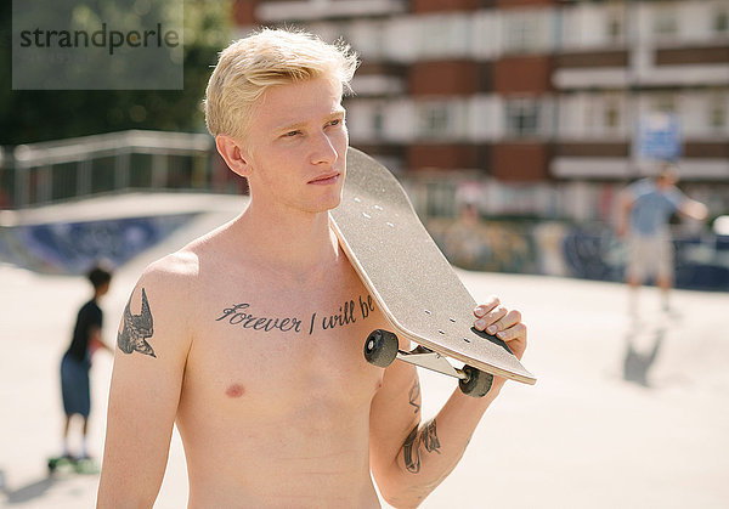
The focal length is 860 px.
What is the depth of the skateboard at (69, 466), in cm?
586.3
